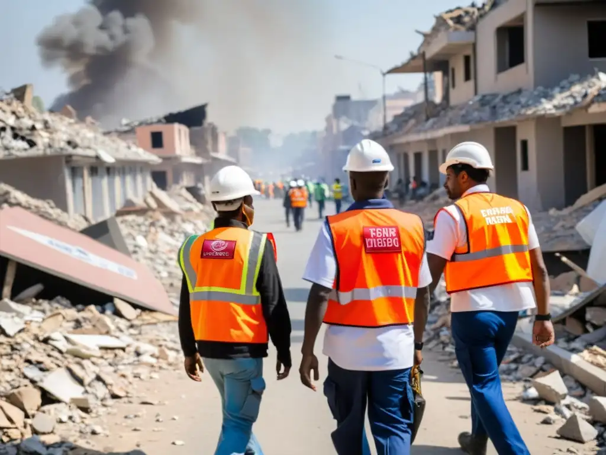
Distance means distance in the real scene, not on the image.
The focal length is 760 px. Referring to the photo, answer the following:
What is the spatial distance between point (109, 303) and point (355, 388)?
19.5ft

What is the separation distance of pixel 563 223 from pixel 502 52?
12.0m

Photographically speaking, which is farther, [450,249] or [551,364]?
[551,364]

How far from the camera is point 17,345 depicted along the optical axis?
22.3ft

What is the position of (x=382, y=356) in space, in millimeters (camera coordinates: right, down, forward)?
(365, 598, 3533)

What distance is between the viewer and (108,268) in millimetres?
9625

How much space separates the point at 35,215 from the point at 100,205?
53.9ft

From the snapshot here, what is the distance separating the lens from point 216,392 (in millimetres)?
6699

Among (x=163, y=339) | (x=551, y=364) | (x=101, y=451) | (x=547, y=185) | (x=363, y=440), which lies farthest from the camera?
(x=547, y=185)

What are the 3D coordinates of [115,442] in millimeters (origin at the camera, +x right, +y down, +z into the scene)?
(-1297, 1485, 5277)

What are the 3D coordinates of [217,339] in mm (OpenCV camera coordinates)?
(-427, 560, 3816)

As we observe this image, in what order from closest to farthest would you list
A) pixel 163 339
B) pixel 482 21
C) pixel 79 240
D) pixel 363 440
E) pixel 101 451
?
pixel 363 440 → pixel 101 451 → pixel 163 339 → pixel 79 240 → pixel 482 21

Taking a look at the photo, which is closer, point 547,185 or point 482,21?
point 547,185

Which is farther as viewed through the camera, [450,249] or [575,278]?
[575,278]

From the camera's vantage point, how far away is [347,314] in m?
3.56

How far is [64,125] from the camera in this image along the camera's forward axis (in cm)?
2439

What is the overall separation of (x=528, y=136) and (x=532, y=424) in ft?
54.1

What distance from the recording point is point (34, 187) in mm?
20797

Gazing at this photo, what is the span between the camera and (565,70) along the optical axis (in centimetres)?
2139

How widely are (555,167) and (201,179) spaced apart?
38047 mm

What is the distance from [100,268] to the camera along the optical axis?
31.0 ft

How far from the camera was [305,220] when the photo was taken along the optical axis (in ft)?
96.7

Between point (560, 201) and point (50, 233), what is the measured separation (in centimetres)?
1464
